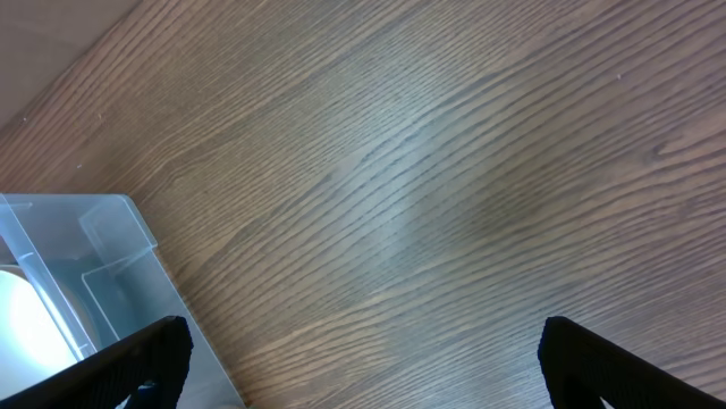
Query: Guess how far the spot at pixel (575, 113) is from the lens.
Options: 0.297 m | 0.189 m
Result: 0.297 m
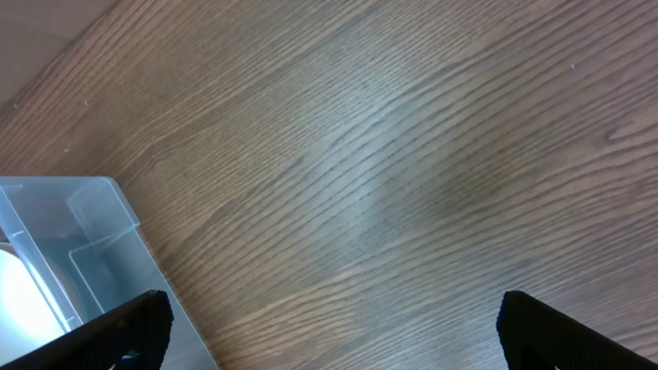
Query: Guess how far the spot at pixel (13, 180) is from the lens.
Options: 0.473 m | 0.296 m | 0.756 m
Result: 0.296 m
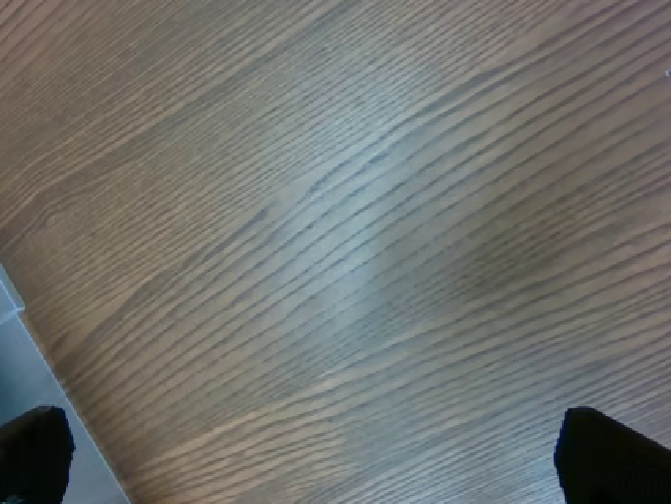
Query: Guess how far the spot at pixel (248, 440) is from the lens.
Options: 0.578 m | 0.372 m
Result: 0.372 m
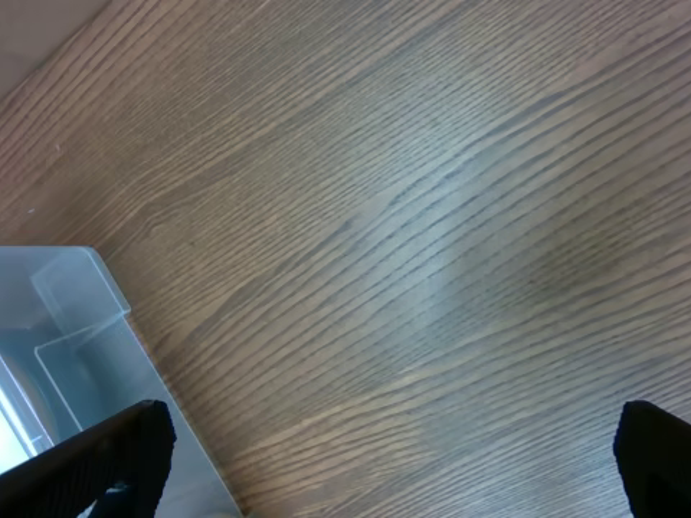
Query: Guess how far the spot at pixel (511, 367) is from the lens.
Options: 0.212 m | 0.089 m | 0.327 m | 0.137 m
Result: 0.327 m
